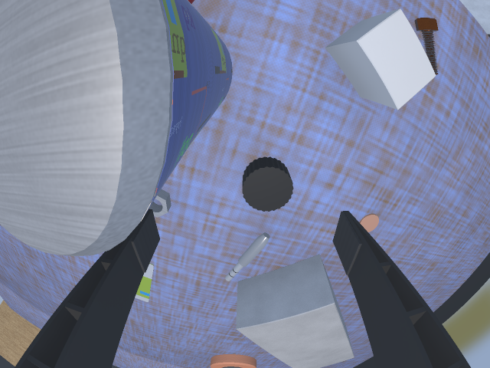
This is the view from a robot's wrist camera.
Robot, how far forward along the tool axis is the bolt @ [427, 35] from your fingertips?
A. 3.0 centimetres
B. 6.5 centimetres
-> B. 6.5 centimetres
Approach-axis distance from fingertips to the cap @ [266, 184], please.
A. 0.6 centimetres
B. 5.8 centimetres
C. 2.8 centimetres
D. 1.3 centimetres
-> B. 5.8 centimetres
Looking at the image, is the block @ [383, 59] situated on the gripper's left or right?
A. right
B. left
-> A. right
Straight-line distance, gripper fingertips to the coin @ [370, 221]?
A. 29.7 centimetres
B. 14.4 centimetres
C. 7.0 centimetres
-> B. 14.4 centimetres
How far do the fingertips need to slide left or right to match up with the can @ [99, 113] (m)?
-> left by 0.016 metres
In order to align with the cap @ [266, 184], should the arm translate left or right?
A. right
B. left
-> A. right
